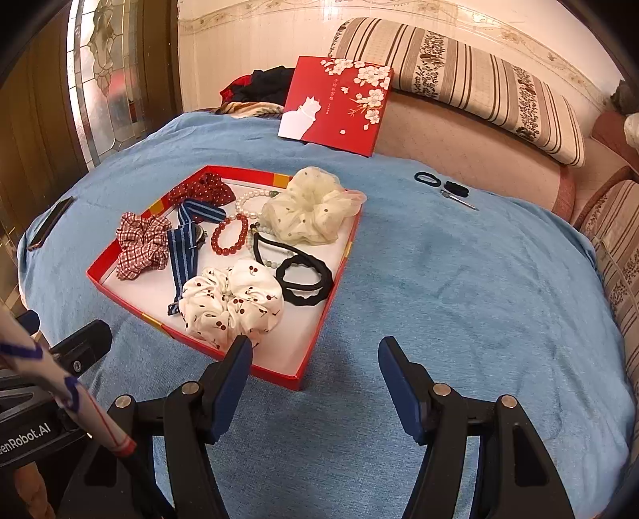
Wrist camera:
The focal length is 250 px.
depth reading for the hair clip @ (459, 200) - 40 cm
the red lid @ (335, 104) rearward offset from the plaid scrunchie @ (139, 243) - 24 cm
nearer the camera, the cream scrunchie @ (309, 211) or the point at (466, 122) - the cream scrunchie @ (309, 211)
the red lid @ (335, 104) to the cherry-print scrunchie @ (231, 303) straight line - 51 cm
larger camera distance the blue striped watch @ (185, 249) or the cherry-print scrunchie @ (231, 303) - the blue striped watch
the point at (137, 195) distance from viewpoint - 34 cm
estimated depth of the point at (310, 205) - 29 cm
